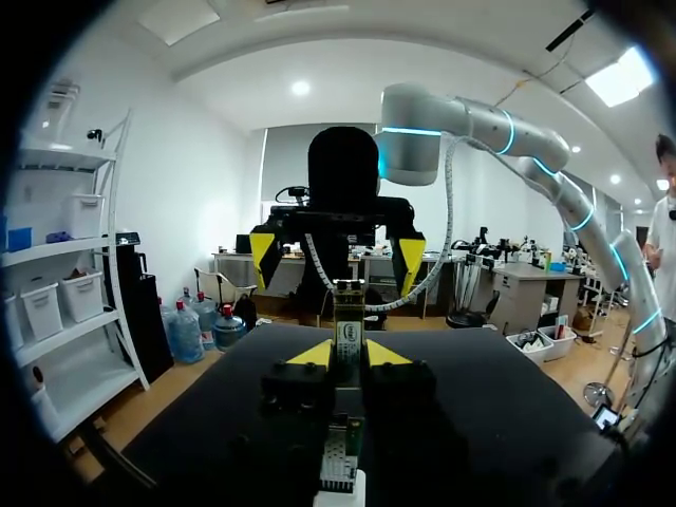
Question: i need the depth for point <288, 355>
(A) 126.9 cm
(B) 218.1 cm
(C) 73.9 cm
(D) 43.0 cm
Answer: D

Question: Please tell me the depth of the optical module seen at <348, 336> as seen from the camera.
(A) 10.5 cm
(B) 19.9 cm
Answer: A

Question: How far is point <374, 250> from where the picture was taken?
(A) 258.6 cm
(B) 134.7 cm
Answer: A

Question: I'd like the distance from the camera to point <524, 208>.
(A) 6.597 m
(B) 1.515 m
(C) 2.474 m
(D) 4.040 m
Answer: C

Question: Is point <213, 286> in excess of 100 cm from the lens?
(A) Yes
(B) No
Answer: A

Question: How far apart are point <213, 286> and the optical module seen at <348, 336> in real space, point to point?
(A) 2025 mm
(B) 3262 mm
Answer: A

